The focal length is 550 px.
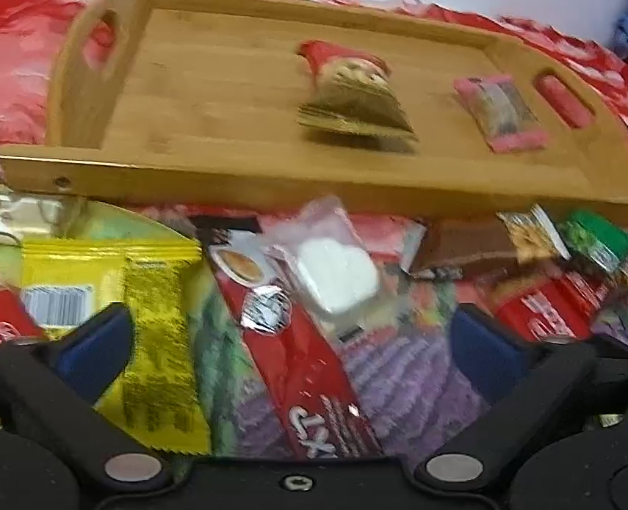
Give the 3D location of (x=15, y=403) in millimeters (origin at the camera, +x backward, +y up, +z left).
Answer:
(-78, -26, 48)

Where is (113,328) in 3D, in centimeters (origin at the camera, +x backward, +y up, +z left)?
(-12.4, -1.8, 4.7)

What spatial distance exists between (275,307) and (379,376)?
0.05 metres

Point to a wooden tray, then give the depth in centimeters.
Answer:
[228, 96], 31.7 centimeters

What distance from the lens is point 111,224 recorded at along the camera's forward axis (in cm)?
23.2

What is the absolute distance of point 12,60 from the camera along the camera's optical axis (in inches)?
12.76

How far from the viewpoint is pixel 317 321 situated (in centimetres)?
21.7

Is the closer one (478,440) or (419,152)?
(478,440)

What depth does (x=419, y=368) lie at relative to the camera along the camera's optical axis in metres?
0.22

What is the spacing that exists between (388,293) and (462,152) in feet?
0.42

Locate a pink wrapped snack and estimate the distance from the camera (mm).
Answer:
(499, 114), 331 mm

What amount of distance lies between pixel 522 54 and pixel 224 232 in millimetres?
335

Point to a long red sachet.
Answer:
(294, 353)

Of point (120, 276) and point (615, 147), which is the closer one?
point (120, 276)

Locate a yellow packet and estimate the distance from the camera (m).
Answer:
[147,323], 0.190 m

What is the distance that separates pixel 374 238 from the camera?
256mm

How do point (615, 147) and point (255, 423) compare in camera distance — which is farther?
point (615, 147)

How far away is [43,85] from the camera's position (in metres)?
0.31

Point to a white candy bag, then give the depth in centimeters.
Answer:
(338,272), 22.5 centimeters

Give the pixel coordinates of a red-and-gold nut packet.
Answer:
[352, 96]

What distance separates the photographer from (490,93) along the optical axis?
1.110ft

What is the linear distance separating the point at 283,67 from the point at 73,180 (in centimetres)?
18.6

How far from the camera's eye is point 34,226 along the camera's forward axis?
0.698ft
